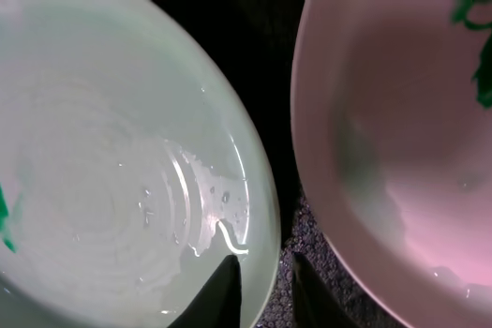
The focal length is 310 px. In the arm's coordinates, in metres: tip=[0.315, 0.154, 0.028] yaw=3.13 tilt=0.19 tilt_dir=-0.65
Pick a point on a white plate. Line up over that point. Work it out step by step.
White plate: at (84, 159)
Going straight down, the gripper lands at: (269, 236)
Gap right in the picture ≈ -0.083 m
Gap up in the picture ≈ 0.024 m
Picture right, in the arm's axes = (cos(yaw), sin(yaw)) = (cos(3.13), sin(3.13)) = (-1.000, 0.012)
Picture up, in the arm's axes = (-sin(yaw), cos(yaw)) = (-0.012, -1.000)
Move = gap right × picture right + gap up × picture up = -0.083 × (-1.000, 0.012) + 0.024 × (-0.012, -1.000) = (0.083, -0.025) m
New position = tip + move = (0.315, 0.154) + (0.083, -0.025) = (0.398, 0.129) m
Distance to move = √(0.083² + (-0.025)²) = 0.087 m
Lined up to begin with (within 0.02 m)? 0.087 ≥ 0.02, so no
